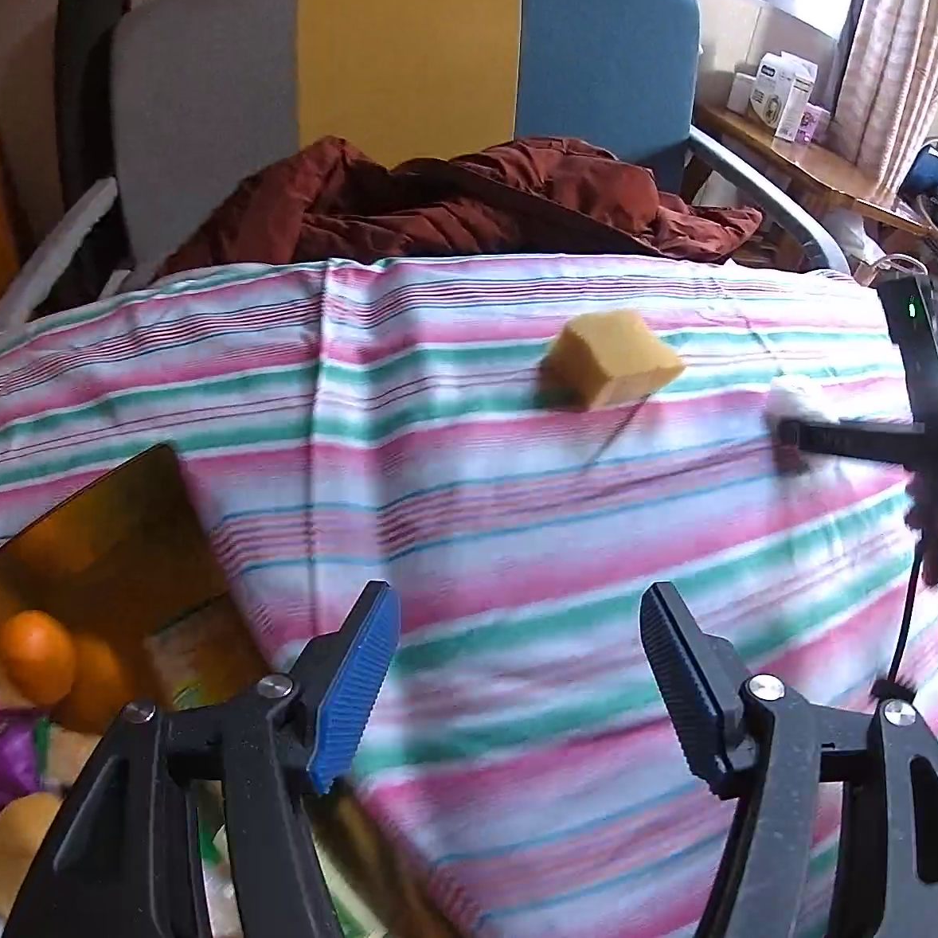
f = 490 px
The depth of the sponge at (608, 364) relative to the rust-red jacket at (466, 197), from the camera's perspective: closer.
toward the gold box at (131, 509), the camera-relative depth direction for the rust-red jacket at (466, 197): closer
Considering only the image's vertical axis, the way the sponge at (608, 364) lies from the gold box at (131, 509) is up.
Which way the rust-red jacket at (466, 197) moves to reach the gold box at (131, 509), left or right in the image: left.
